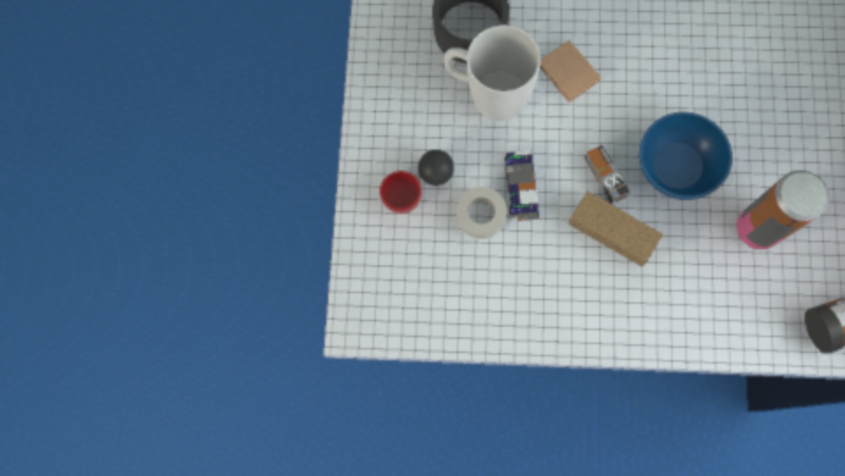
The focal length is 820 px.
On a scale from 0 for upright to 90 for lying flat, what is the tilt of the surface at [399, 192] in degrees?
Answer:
89
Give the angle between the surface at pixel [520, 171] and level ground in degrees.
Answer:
0
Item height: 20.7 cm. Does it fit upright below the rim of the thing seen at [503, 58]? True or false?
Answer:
false
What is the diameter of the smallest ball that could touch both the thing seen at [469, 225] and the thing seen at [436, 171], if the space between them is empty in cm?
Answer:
2.4
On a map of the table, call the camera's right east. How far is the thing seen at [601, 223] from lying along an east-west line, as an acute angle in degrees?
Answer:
32
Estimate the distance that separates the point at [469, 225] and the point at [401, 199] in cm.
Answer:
8.9
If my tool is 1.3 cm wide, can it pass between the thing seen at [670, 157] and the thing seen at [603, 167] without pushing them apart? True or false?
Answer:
true
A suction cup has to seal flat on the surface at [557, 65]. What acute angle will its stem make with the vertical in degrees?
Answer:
1
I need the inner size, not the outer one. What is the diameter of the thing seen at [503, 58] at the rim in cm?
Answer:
7.7
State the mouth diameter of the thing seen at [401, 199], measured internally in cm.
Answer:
4.3
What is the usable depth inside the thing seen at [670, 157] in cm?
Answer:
3.6
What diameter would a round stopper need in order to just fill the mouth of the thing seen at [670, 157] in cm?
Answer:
9.7
